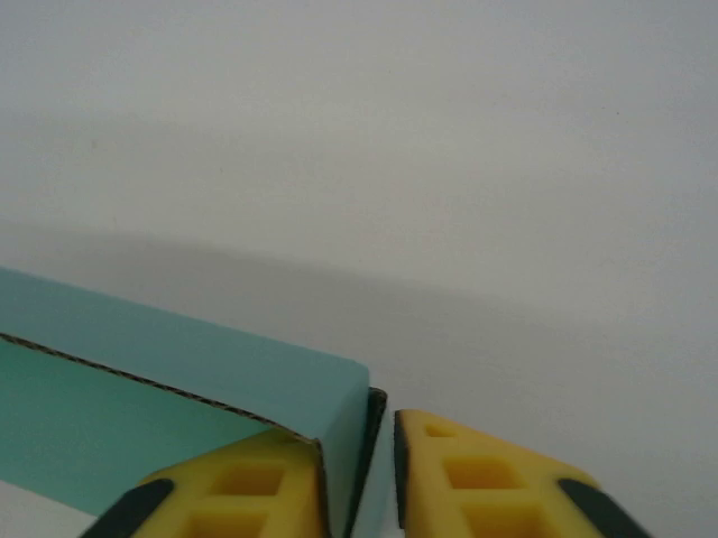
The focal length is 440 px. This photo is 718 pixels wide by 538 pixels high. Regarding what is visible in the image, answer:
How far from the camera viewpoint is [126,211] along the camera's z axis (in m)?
0.28

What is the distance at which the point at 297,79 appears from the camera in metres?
0.33

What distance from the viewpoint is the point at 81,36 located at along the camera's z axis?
0.40 m

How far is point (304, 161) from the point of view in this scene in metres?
0.28

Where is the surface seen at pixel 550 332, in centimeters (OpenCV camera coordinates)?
(9.0, 3.1, 20.9)

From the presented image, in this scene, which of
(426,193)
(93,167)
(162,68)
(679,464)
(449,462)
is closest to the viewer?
(449,462)

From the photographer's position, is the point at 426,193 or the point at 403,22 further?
the point at 403,22

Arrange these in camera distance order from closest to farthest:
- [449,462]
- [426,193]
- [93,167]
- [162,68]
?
[449,462], [426,193], [93,167], [162,68]

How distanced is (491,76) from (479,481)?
0.30 m

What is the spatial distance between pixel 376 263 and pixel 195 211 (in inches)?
4.79

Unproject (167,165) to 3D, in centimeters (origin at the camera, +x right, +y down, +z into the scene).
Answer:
(-13.3, -7.0, 29.8)

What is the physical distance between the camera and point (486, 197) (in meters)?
0.25

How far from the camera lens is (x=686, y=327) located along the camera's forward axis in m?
0.20

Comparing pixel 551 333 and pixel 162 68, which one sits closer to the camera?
pixel 551 333

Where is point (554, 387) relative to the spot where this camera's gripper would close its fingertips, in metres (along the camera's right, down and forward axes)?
(0.086, 0.018, 0.102)

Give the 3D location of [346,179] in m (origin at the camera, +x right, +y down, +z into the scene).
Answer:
(-0.010, -0.055, 0.273)

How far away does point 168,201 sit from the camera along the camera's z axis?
0.28 m

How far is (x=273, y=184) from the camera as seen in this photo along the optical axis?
278mm

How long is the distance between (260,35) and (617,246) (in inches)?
12.49

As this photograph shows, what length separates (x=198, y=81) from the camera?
34.3cm

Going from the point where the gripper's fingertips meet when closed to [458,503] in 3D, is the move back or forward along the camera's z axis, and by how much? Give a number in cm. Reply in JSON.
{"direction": "back", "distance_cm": 3.5}

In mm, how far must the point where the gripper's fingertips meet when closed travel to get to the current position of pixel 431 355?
120

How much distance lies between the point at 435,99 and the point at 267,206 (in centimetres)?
13.8

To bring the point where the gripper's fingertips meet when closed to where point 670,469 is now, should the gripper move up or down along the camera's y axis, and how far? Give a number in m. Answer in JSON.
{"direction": "down", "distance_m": 0.045}

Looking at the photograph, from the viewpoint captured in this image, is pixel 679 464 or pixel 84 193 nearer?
pixel 679 464

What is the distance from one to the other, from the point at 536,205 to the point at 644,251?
0.193ft
